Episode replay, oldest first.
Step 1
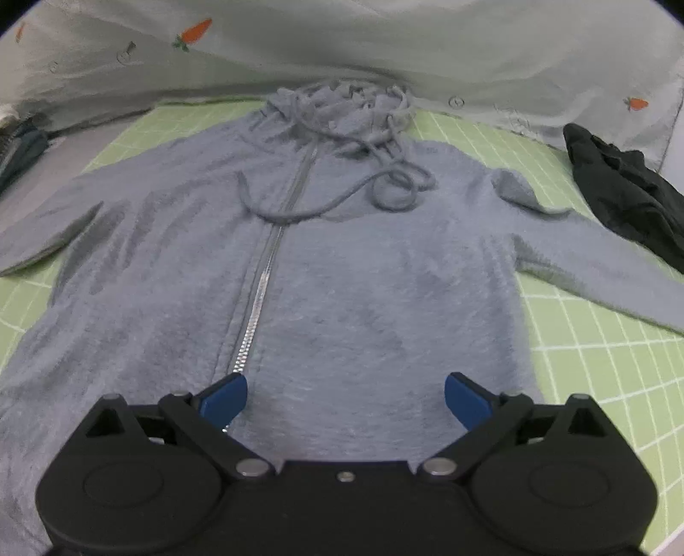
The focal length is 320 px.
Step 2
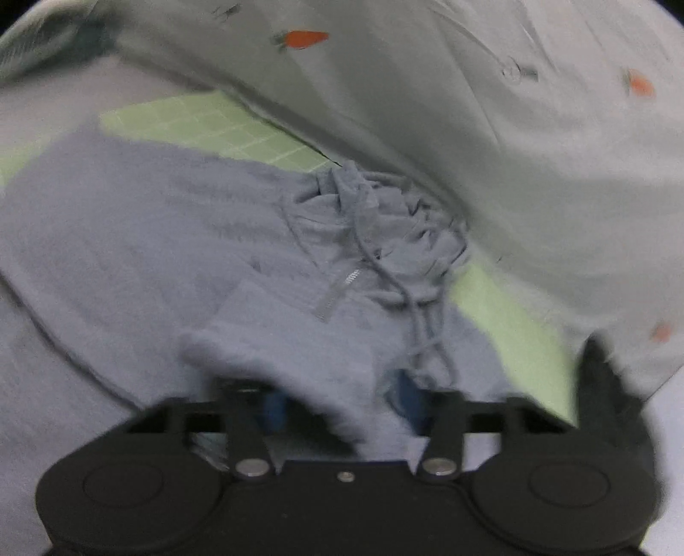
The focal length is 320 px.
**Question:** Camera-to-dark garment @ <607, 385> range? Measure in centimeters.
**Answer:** The depth is 34.7 centimeters.

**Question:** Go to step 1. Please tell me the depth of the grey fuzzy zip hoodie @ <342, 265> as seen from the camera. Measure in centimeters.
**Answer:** The camera is 20.2 centimeters from the grey fuzzy zip hoodie @ <342, 265>.

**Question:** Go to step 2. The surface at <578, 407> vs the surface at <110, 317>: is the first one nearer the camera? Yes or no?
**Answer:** no

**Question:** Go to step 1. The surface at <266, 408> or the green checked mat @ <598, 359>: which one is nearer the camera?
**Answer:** Going with the surface at <266, 408>.

